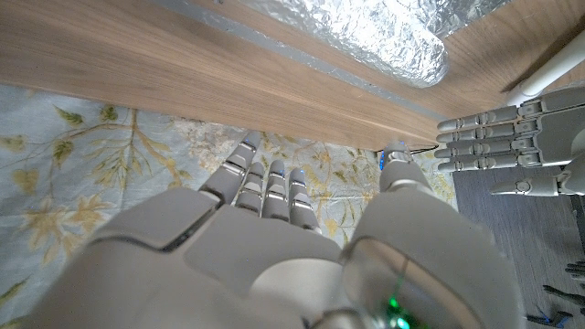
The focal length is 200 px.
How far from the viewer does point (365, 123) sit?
52.0 cm

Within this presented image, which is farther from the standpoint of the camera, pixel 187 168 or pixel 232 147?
pixel 232 147

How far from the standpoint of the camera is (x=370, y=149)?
2.459ft

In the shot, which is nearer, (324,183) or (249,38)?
(249,38)

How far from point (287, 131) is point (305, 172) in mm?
112

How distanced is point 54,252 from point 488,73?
0.74 metres

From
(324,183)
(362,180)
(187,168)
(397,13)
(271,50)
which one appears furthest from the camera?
(362,180)

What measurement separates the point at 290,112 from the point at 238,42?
0.660 feet

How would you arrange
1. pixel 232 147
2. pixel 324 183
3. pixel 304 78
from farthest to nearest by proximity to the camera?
1. pixel 324 183
2. pixel 232 147
3. pixel 304 78

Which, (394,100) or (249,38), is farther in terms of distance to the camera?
(394,100)

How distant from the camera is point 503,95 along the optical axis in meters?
0.42

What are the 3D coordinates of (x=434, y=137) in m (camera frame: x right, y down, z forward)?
(0.450, -0.103, 0.661)

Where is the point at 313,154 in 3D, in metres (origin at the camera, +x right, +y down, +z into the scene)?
(0.048, -0.045, 0.584)

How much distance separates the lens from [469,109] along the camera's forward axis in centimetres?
47.6

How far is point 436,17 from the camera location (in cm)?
23.3

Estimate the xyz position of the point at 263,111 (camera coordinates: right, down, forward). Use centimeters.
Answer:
(-6.8, -11.8, 42.5)

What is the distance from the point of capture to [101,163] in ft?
1.14

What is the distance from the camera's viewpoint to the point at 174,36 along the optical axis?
0.24 m

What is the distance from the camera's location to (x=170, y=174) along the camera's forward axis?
1.282 ft

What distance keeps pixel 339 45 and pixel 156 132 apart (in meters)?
0.38

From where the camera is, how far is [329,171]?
23.47 inches

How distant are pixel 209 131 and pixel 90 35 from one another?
23.4cm

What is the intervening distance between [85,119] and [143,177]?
13.3cm
